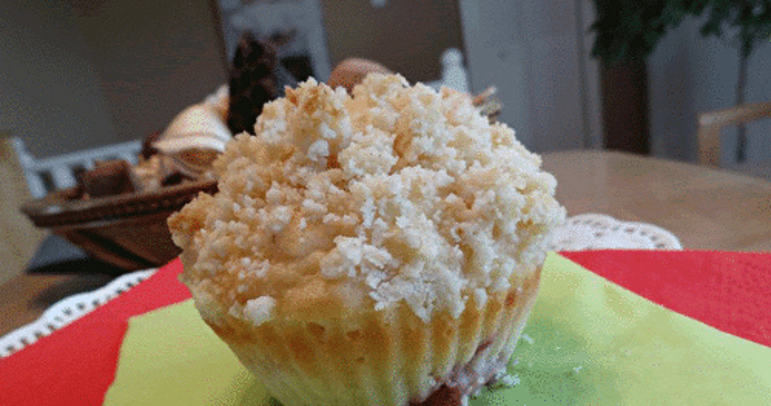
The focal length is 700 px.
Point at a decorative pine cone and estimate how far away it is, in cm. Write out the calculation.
Pixel: (253, 82)
Opposite edges: (241, 131), (262, 42)
Span in the image = √((262 − 241)² + (131 − 42)²) = 91 px
Actual span ≈ 7.5 cm
Depth = focal length × actual span / span in the image = 700 × 7.5 / 91 = 57.7 cm
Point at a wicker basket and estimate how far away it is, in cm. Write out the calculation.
Pixel: (117, 223)
Opposite edges: (33, 221), (216, 190)
Span in the image = √((216 − 33)² + (221 − 190)²) = 186 px
Actual span ≈ 12.9 cm
Depth = focal length × actual span / span in the image = 700 × 12.9 / 186 = 48.5 cm
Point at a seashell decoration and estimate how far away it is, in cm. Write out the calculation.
Pixel: (195, 138)
Opposite edges: (170, 169), (221, 104)
Span in the image = √((221 − 170)² + (169 − 104)²) = 83 px
Actual span ≈ 6.6 cm
Depth = focal length × actual span / span in the image = 700 × 6.6 / 83 = 55.7 cm
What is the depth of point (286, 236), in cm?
27.1
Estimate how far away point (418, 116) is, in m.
0.284
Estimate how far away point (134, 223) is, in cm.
47.9
